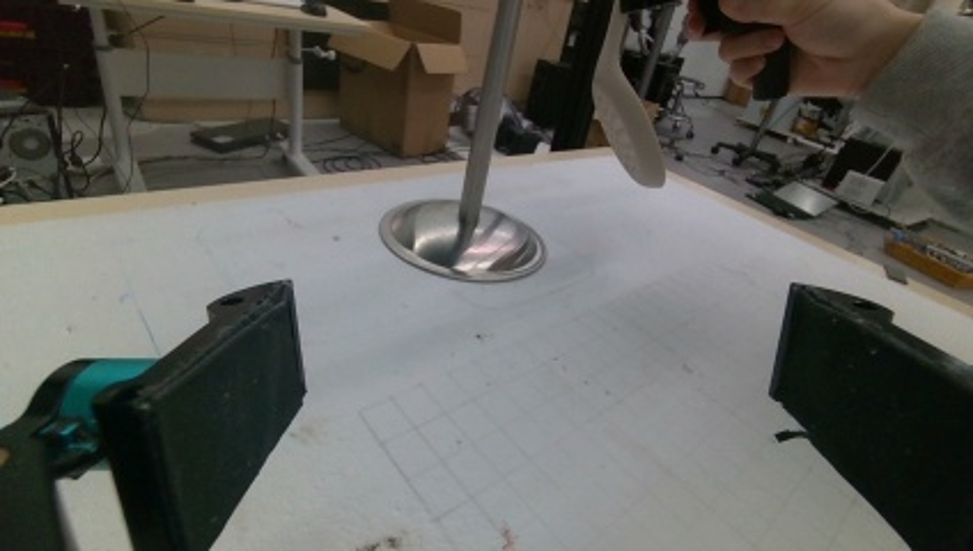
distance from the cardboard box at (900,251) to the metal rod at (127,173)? Going straight from the cardboard box at (900,251) to the metal rod at (127,173) covers 3.558 m.
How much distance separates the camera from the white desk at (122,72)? Measured from the camera, the white desk at (122,72) is 1.585 m away.
